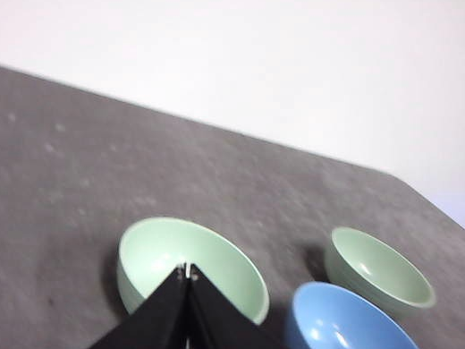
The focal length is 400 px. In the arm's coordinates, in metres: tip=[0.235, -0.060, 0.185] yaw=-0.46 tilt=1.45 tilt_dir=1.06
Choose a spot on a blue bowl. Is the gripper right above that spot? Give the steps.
Blue bowl: pixel (351, 329)
Spot straight below the gripper: below the picture
Gap right in the picture ≈ 0.243 m
Gap up in the picture ≈ 0.199 m
Picture right, in the arm's axes = (cos(yaw), sin(yaw)) = (cos(-0.46), sin(-0.46)) = (0.896, -0.444)
Picture up, in the arm's axes = (-sin(yaw), cos(yaw)) = (0.444, 0.896)
Move = gap right * picture right + gap up * picture up = 0.243 * (0.896, -0.444) + 0.199 * (0.444, 0.896) = (0.306, 0.070) m
Target = tip + move = (0.235, -0.060) + (0.306, 0.070) = (0.541, 0.010) m
Distance to move = sqrt(0.306^2 + 0.070^2) = 0.314 m
Lined up (within 0.02 m)? 0.314 >= 0.02, so no
